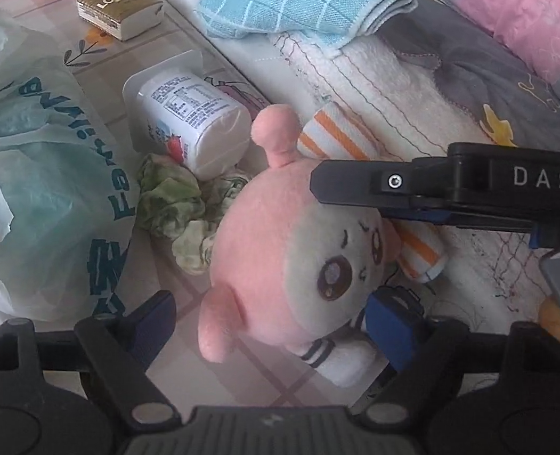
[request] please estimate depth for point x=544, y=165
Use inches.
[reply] Depth: 4.1 inches.
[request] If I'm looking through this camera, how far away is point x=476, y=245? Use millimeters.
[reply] It's 241 millimeters away.
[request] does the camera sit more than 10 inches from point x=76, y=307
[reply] Nope
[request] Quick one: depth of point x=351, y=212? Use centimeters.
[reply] Point x=351, y=212 sits about 17.6 centimeters away.
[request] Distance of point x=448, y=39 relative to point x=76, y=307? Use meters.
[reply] 0.449 meters or so.
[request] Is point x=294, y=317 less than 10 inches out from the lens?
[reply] Yep
